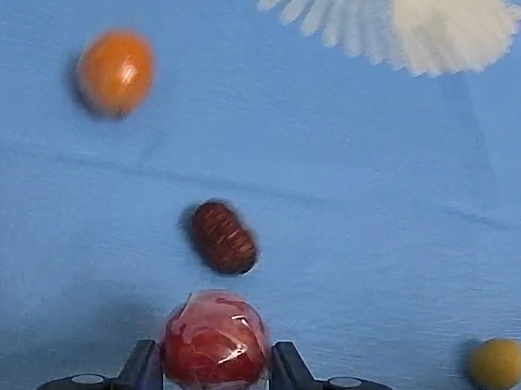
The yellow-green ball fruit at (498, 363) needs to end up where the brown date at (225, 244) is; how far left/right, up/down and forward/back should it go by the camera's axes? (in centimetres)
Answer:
left 12.9 centimetres; up 5.8 centimetres; forward 0.0 centimetres
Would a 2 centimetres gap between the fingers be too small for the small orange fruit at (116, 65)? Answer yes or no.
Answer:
yes
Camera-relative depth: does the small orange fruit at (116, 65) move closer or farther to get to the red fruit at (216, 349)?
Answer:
closer
